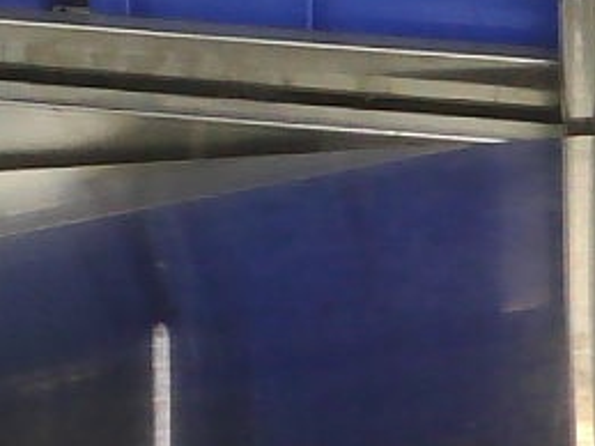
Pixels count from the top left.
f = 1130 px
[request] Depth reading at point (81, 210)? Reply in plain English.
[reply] The depth is 21.0 inches.
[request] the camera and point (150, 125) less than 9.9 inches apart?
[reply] no
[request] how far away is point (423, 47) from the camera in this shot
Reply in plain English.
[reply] Approximately 23.8 inches.
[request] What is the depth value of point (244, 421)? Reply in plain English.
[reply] Estimated at 14.2 inches.
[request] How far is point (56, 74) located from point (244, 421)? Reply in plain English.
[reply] My estimate is 12.5 inches.
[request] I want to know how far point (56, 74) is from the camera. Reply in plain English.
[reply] Looks like 24.4 inches.
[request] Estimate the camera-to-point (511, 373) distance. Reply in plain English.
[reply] That's 14.6 inches.
